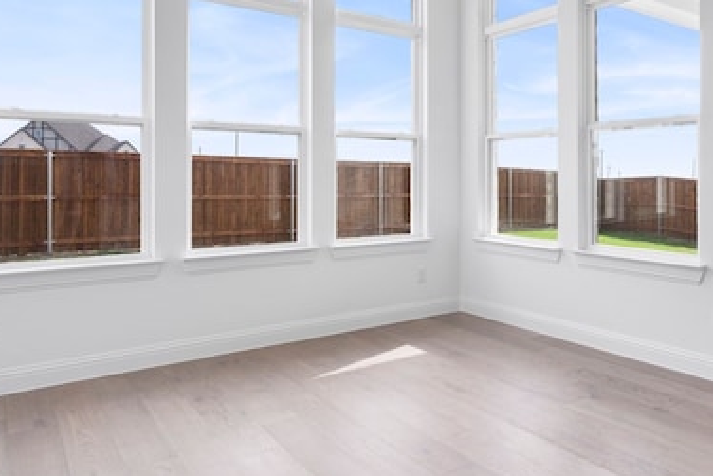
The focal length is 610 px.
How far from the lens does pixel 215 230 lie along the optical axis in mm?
3961

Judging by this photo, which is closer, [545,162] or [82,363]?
[82,363]

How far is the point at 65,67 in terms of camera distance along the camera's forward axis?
11.3 ft

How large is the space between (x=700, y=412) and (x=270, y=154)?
114 inches

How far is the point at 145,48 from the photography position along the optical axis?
3635 millimetres

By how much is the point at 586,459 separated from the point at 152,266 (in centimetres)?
254

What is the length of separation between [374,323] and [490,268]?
97 cm

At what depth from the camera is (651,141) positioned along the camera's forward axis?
136 inches

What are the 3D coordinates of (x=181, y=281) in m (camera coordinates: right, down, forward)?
(-1.02, 0.24, 3.81)

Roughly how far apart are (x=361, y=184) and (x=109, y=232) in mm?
1700

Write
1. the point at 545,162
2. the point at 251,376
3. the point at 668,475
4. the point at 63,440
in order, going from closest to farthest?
the point at 668,475 < the point at 63,440 < the point at 251,376 < the point at 545,162

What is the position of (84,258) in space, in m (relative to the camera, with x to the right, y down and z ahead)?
(-1.47, 0.10, 3.59)

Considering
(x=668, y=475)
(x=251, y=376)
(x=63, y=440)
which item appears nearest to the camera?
(x=668, y=475)

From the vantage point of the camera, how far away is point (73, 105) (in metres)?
3.49

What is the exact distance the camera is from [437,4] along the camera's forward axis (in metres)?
4.62

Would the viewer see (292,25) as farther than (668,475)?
Yes

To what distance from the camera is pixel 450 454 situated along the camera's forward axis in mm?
2502

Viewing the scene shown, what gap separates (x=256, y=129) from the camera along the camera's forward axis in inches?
158

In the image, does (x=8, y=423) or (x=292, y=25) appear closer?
(x=8, y=423)

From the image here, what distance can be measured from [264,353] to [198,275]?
0.63 metres

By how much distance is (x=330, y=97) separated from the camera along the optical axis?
4241 mm

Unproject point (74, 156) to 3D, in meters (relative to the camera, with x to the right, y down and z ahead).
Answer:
(-1.52, -0.46, 3.53)

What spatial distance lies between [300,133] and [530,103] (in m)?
1.66
